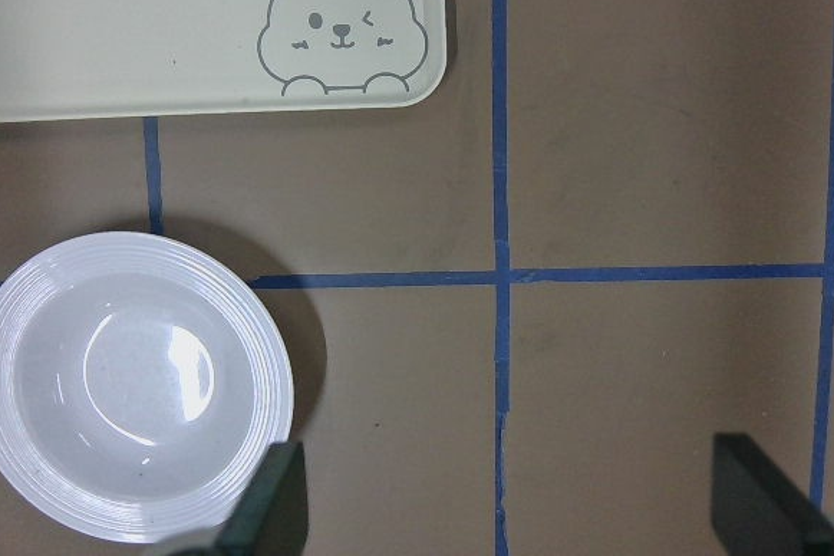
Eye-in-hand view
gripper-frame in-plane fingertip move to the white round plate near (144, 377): 23.7 cm to the left, 9.0 cm down
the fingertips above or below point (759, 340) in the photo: below
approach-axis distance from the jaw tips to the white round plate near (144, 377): 31.1 cm
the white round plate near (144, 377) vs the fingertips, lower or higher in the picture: higher
